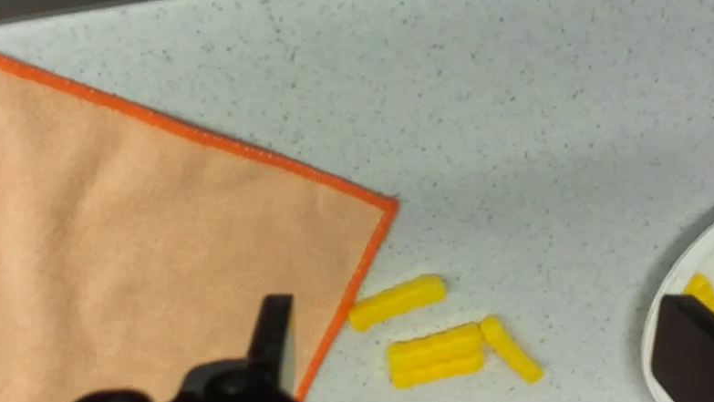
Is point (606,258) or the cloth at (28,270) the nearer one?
the cloth at (28,270)
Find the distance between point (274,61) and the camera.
11.7 inches
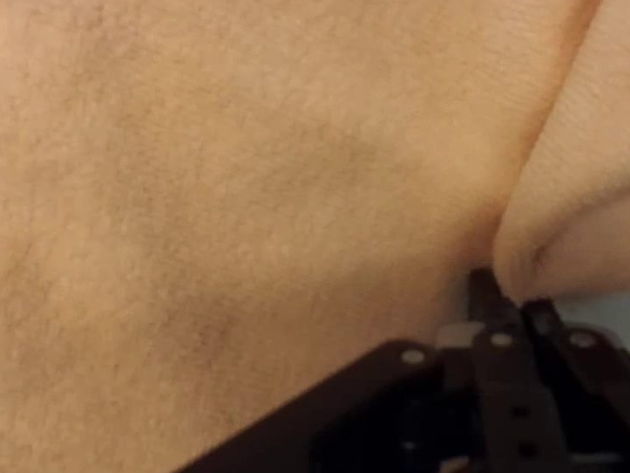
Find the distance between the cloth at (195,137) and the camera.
5.9 inches
